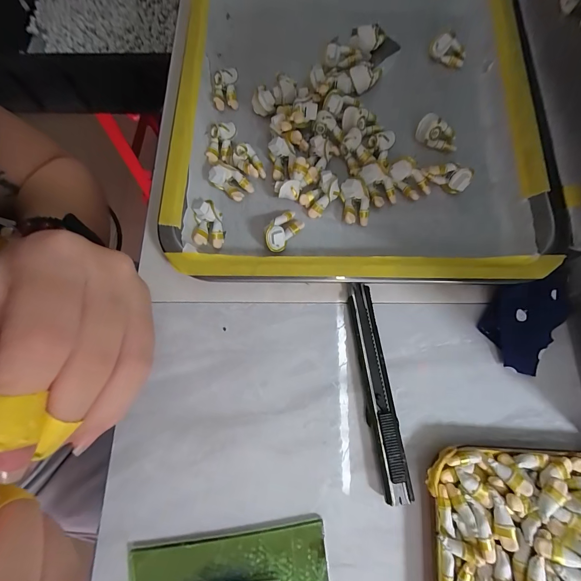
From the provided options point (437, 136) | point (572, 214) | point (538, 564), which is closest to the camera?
point (538, 564)

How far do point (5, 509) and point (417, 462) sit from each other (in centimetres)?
18.4

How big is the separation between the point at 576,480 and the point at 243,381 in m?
0.190

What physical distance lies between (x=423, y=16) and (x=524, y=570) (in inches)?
16.24

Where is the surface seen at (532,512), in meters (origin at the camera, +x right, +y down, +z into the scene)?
(0.124, 0.114, 0.152)

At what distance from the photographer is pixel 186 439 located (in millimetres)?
181

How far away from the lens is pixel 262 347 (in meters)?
0.194

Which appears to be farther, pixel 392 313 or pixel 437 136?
pixel 437 136

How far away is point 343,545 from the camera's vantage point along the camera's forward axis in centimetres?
16.4

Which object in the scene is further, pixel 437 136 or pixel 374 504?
pixel 437 136

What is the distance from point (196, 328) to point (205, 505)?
4.05 inches

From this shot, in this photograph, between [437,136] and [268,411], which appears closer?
[268,411]

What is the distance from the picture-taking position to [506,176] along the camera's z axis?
0.701ft

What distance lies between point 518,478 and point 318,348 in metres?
0.124

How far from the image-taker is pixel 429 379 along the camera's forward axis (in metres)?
0.186

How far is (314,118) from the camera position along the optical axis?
21.7cm

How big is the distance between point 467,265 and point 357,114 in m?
0.131

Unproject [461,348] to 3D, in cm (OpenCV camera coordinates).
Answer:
(10.9, 3.7, 19.0)

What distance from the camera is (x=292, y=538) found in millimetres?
161

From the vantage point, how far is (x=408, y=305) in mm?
198

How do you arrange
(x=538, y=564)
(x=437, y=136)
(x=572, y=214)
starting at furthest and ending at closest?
(x=437, y=136)
(x=572, y=214)
(x=538, y=564)

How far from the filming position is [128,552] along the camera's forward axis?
16.4cm

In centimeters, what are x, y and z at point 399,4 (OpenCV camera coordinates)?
(9.5, -24.8, 25.8)
